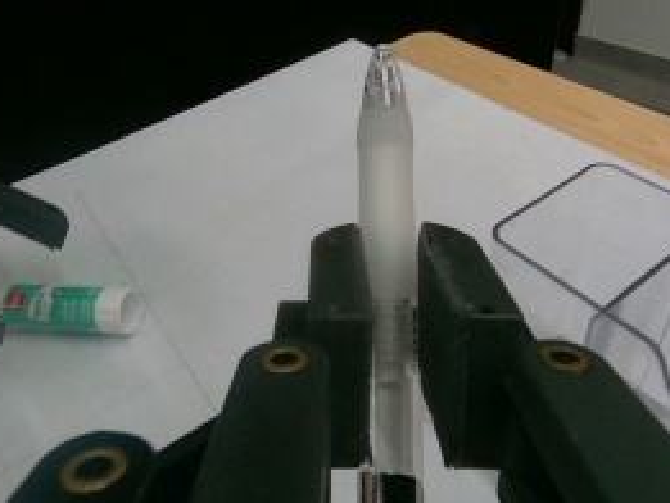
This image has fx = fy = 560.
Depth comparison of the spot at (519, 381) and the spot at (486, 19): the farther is the spot at (486, 19).
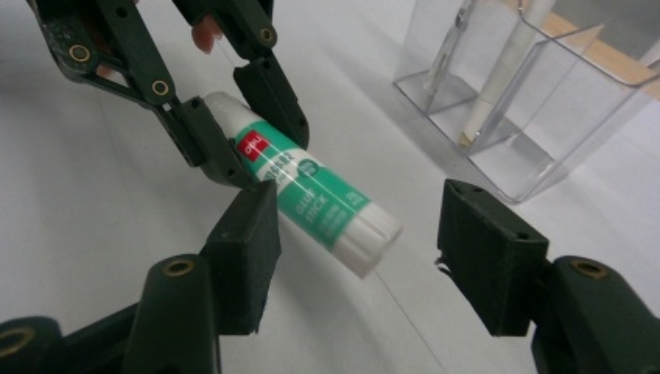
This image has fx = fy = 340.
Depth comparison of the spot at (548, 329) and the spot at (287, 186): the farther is the spot at (287, 186).
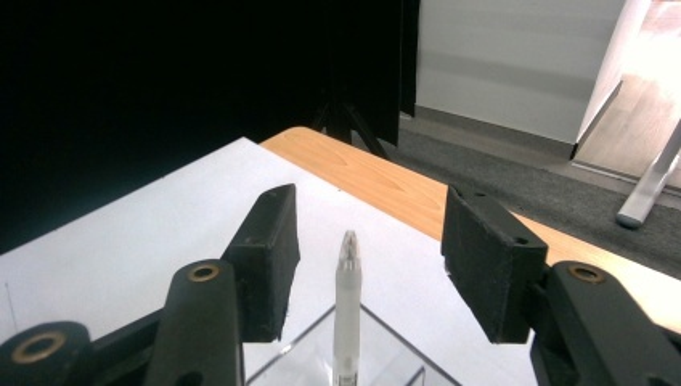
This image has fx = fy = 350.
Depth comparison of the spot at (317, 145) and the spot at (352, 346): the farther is the spot at (317, 145).
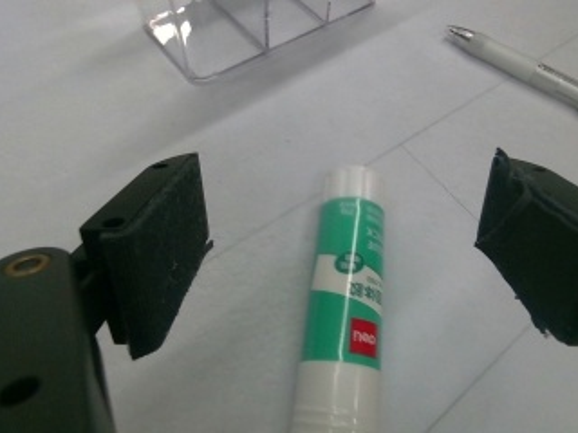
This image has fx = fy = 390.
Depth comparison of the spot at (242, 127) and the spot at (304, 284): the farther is the spot at (242, 127).
